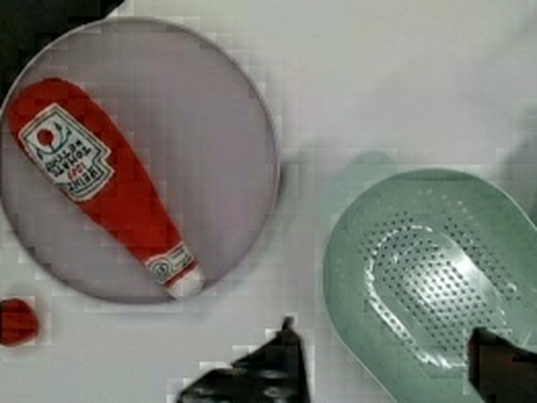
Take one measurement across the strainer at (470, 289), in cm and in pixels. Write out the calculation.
Actual size ≈ 17.2 cm
Endpoints: (375, 375), (536, 231)
Size in the image = √((536 − 375)² + (375 − 231)²) = 216 px
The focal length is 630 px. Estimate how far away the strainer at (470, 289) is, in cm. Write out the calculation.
Depth = focal length × actual size / size in the image = 630 × 17.2 / 216 = 50.2 cm
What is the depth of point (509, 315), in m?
0.538
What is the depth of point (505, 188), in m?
0.576
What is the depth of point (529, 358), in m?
0.152
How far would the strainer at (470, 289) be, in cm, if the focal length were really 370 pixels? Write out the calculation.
Depth = focal length × actual size / size in the image = 370 × 17.2 / 216 = 29.5 cm
